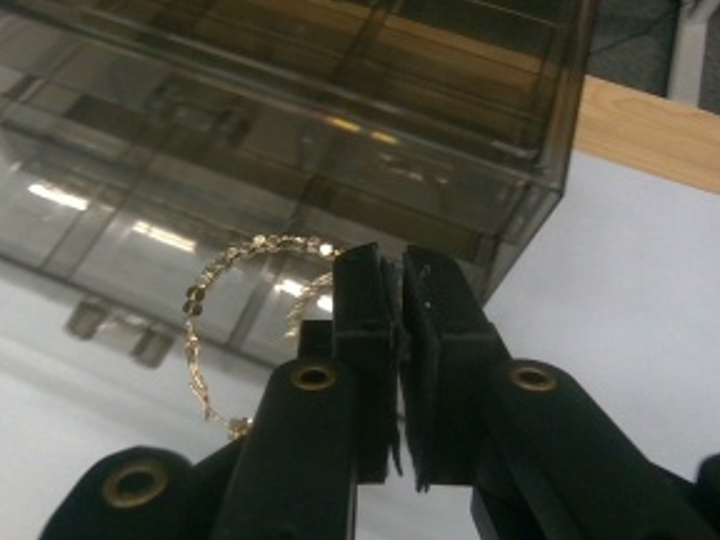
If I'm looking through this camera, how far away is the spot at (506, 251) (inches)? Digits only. 7.4
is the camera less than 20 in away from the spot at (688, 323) Yep.
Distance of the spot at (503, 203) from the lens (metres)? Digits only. 0.170
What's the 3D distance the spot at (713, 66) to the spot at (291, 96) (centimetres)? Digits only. 143.6
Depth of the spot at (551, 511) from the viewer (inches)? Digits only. 2.1
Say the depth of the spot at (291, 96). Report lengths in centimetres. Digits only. 16.5
